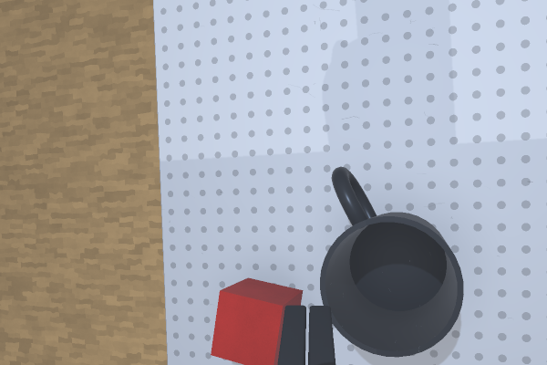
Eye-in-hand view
How much do the fingers need to go left or right to get in line with the block, in m? Just the number. Use signs: + is left. 0.039
Am I, at my fingertips, closer than 0.34 meters to the mug? Return a boolean. True
What is the Euclidean distance from the gripper fingertips to pixel x=357, y=328, in m? Just the number. 0.116
How far does pixel x=395, y=74 sit from the gripper fingertips, in m? Just the number. 0.219
The block is how far from the camera, in m? Just the number. 0.262
Test item: indicate whether pixel x=521, y=234 is located left or right of the gripper. right
What is the remaining forward travel for the fingers to reach pixel x=521, y=234, in m? Just the number. 0.145
